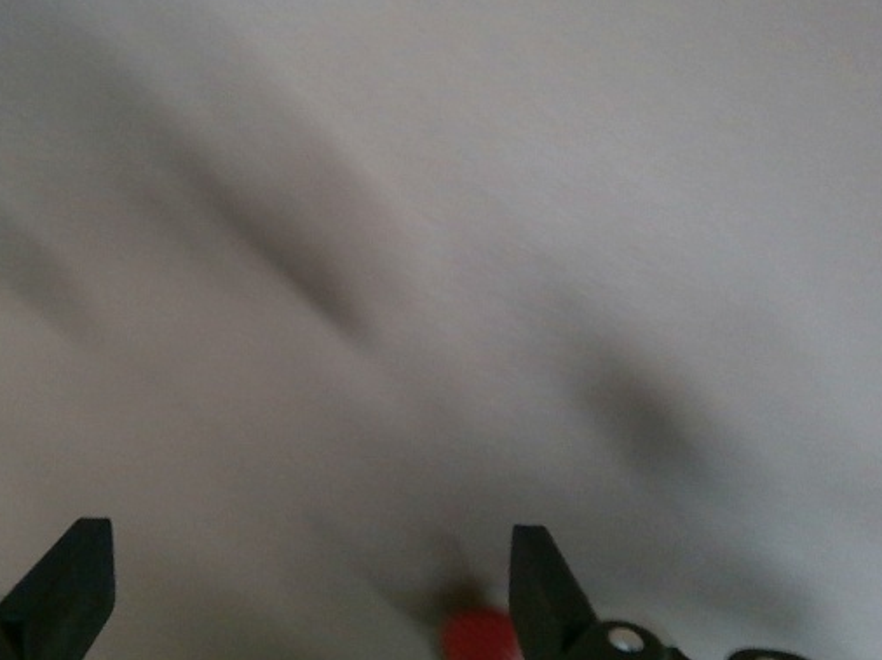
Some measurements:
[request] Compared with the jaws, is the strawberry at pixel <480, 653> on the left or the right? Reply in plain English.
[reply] Right.
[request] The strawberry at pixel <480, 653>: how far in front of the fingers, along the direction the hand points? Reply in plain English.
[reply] Around 8.6 cm forward.
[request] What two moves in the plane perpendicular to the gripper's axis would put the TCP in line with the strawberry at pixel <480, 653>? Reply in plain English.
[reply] It's 5.8 cm right and 7.8 cm down in the gripper's frame.
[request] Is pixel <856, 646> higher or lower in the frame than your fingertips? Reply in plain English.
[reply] Pixel <856, 646> is lower in the frame.
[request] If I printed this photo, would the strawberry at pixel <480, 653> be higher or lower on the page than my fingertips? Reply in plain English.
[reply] The strawberry at pixel <480, 653> is lower in the photo.
